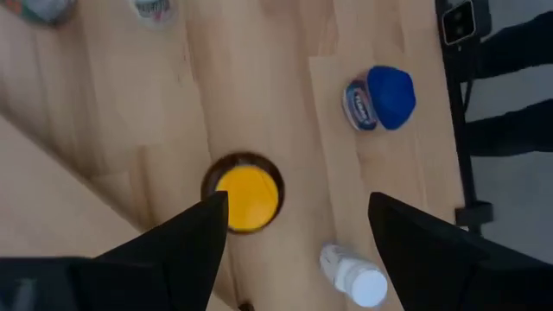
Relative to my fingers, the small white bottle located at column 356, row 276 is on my right.
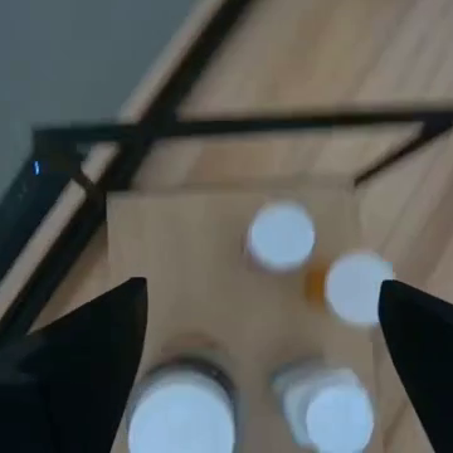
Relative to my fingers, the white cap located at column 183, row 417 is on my left.
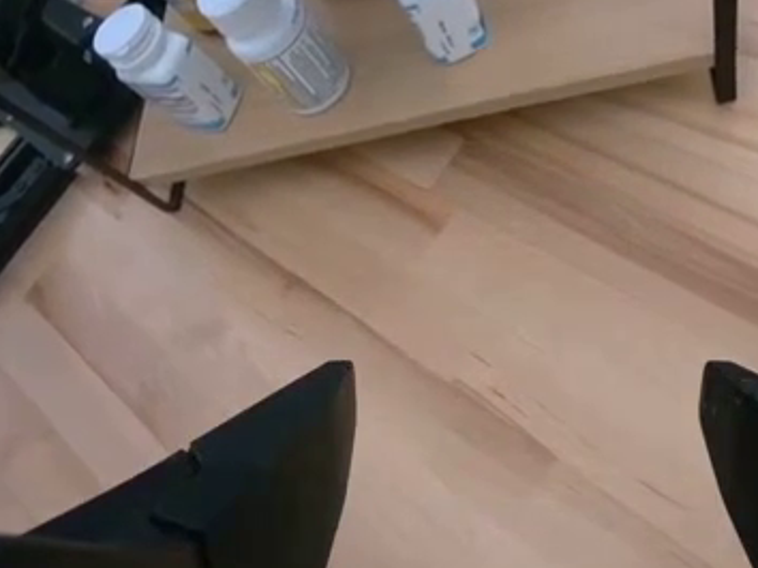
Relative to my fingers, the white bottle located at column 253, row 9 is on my left.
